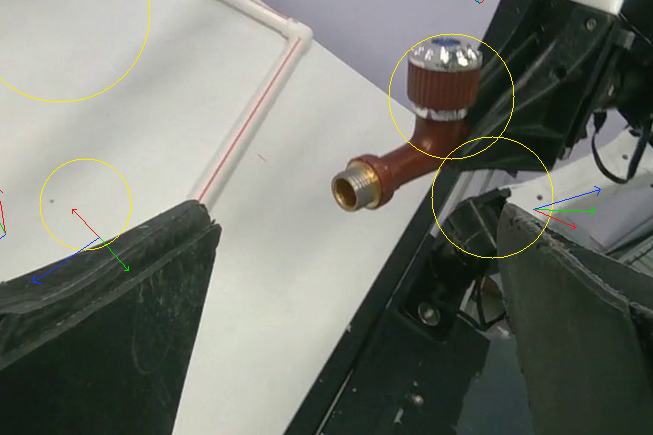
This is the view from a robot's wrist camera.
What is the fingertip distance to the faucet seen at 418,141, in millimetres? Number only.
129
